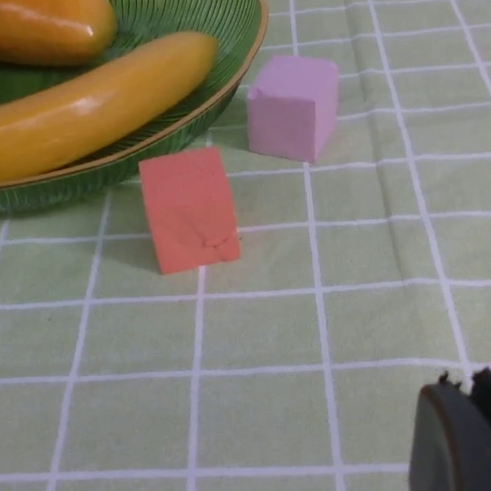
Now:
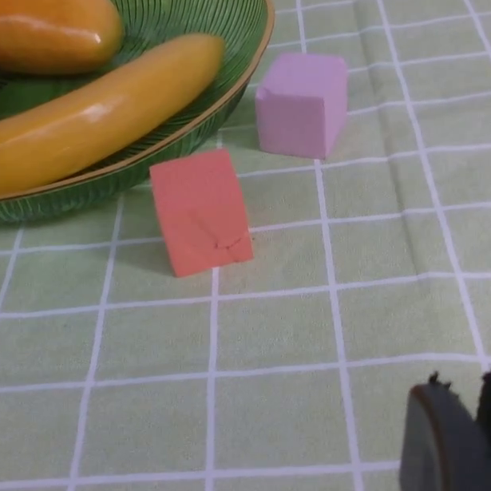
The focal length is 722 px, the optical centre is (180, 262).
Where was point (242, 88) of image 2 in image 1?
[233, 88]
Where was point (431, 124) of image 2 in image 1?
[420, 133]
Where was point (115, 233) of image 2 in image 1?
[102, 228]
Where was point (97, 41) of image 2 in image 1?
[89, 34]
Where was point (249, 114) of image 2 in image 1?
[240, 114]
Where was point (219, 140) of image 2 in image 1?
[209, 139]
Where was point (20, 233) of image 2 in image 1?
[6, 224]
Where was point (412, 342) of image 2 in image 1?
[396, 348]
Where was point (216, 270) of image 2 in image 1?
[203, 268]
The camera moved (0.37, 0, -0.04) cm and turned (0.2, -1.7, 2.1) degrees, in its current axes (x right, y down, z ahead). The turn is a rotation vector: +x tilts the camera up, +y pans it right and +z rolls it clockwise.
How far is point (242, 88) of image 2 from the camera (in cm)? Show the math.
In image 1: (233, 88)
Lens distortion: small
Without the rotation = (233, 88) rotated by (-0.2, 1.7, -2.1) degrees = (248, 88)
Shift in x = 248 - 242 = 6 px, too small to triangulate
Estimated depth ~ 33.8 cm
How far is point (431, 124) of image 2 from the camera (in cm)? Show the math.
In image 1: (420, 133)
Lens distortion: small
Without the rotation = (420, 133) rotated by (-0.2, 1.7, -2.1) degrees = (439, 125)
Shift in x = 439 - 431 = 8 px, too small to triangulate
Estimated depth ~ 35.0 cm
